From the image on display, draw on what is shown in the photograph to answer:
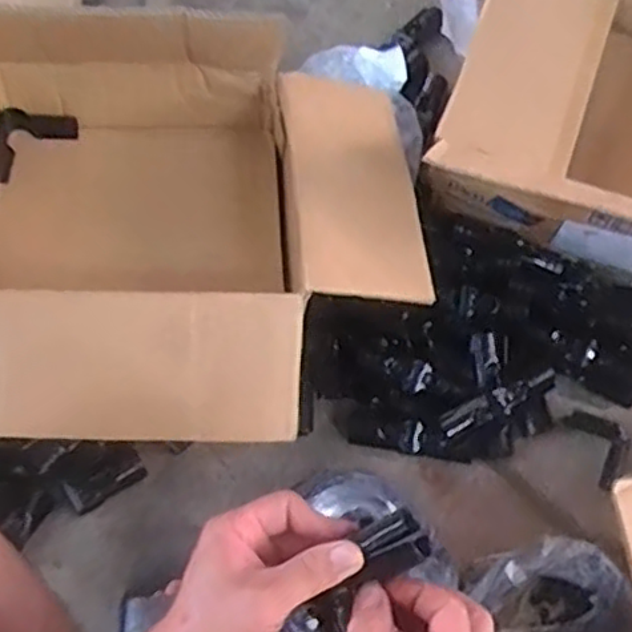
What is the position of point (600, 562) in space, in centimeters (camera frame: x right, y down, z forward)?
(27.0, 23.4, 76.8)

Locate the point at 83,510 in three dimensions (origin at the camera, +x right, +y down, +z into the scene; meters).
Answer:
(-0.238, 0.198, 0.806)

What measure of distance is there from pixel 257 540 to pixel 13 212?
1.653 ft

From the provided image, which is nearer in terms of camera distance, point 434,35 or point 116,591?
point 116,591

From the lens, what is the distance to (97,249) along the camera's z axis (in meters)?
0.85

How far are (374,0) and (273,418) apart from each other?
0.64 metres

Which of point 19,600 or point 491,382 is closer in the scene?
point 19,600

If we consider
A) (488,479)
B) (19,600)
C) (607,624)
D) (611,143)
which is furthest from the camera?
(611,143)

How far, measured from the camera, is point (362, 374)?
84.9 cm

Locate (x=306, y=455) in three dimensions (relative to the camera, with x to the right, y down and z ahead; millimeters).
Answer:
(-10, 147, 841)

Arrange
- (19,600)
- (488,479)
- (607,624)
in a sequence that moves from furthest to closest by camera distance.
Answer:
(488,479) > (607,624) > (19,600)

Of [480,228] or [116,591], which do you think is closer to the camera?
[116,591]

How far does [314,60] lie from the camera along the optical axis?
92.2 cm

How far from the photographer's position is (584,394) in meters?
0.86

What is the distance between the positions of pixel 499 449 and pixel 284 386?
10.26 inches

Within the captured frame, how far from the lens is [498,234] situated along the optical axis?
882 mm

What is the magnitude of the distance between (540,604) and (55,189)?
0.66 metres

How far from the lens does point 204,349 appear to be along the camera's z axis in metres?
0.70

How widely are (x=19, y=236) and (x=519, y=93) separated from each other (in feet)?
1.81

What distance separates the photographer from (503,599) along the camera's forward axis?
769mm

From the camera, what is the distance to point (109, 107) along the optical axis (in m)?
0.88

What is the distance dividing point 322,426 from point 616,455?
0.30 m

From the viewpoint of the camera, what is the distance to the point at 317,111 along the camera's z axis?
0.82 meters
